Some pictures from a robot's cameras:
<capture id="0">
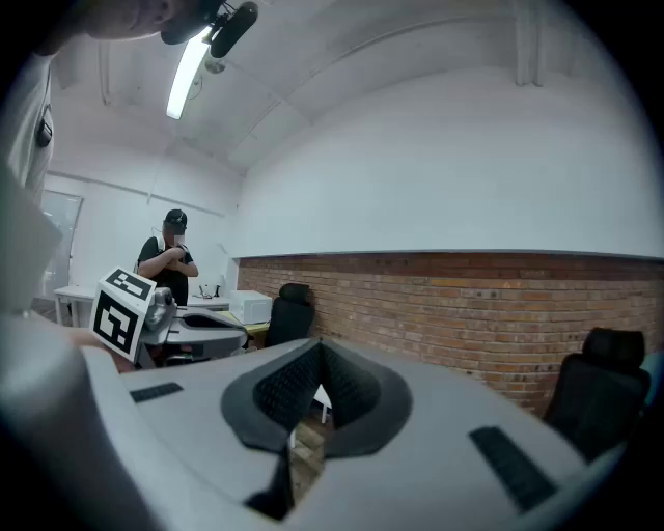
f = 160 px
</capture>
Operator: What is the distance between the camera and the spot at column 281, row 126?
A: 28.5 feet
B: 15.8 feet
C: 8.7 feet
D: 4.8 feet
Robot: D
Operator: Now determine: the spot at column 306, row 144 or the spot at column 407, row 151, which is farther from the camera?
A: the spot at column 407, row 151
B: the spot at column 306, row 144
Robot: B
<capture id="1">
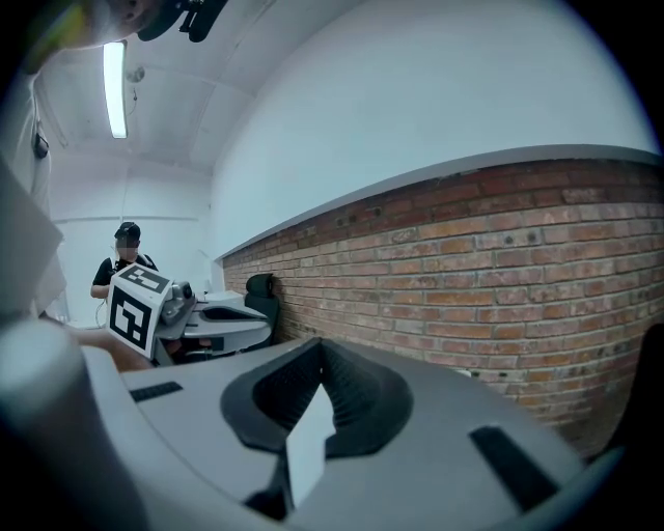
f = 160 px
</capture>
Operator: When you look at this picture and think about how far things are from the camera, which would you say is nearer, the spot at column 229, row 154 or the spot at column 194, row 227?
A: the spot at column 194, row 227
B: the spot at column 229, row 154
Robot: B
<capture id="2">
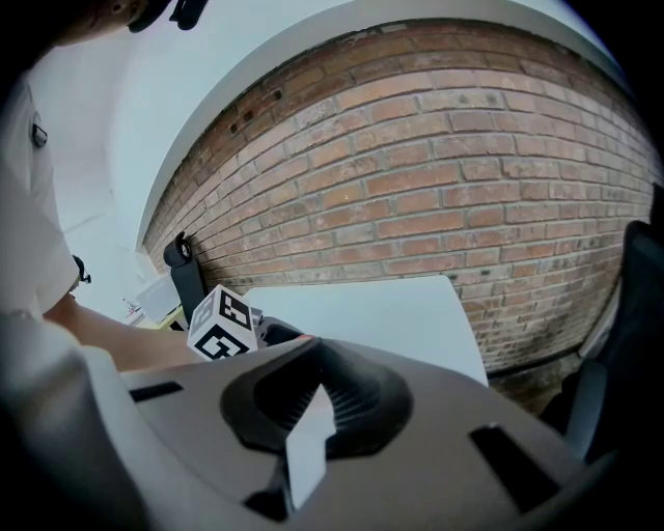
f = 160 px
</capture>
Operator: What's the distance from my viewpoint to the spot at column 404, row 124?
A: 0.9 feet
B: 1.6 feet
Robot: A
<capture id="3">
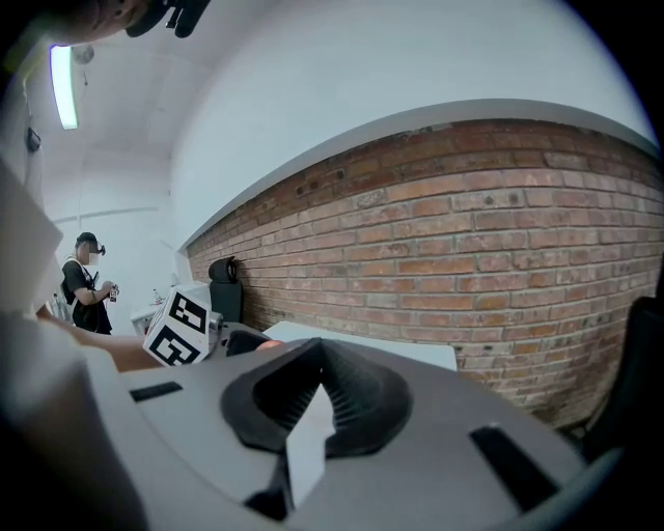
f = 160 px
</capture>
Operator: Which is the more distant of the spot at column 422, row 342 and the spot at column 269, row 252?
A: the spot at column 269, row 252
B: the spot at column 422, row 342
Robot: A
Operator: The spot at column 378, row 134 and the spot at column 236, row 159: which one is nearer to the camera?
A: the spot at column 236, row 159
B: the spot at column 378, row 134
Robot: B
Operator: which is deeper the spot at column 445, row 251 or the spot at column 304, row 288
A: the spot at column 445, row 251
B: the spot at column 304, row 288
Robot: B
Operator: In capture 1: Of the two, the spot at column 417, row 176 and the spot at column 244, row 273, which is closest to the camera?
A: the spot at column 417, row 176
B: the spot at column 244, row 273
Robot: A
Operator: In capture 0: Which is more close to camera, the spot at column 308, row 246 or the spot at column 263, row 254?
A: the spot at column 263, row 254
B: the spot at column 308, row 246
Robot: B
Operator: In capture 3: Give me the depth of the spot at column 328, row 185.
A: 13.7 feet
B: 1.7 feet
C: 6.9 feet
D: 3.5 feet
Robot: B
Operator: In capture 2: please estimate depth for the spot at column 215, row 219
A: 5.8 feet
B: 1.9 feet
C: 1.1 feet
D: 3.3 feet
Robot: B
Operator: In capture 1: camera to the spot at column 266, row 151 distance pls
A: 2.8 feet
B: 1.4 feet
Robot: A
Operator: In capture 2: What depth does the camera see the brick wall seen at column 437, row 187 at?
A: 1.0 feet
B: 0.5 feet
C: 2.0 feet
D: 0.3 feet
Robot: A
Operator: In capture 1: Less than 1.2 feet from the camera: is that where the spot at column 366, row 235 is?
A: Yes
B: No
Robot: B
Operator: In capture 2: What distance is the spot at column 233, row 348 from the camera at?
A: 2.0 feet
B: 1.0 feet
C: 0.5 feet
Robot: C
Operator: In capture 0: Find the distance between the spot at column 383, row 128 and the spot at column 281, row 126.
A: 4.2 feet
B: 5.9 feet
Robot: A
